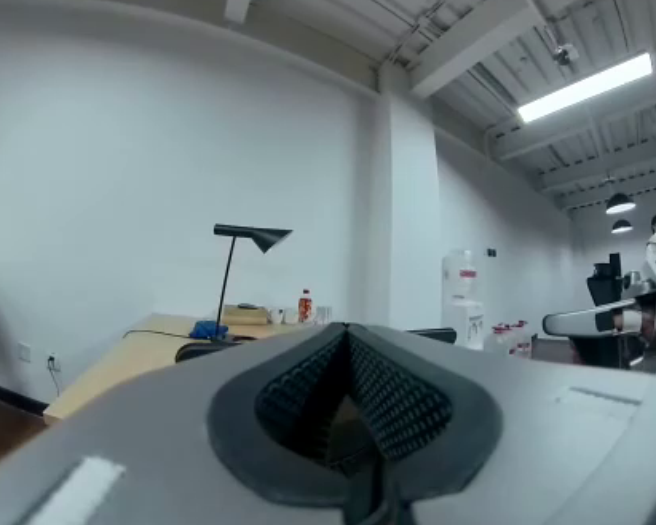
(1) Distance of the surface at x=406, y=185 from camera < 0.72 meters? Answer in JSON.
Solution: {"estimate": false}
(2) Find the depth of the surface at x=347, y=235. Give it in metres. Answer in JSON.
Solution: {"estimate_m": 1.69}
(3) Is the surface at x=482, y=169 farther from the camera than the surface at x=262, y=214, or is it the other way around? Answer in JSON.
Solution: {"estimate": "surface at x=482, y=169"}
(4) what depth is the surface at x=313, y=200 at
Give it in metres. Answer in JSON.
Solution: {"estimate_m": 1.57}
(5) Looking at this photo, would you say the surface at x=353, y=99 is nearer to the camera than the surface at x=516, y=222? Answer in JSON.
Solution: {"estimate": true}
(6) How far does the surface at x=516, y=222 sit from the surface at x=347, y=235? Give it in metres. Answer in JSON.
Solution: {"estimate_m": 2.94}
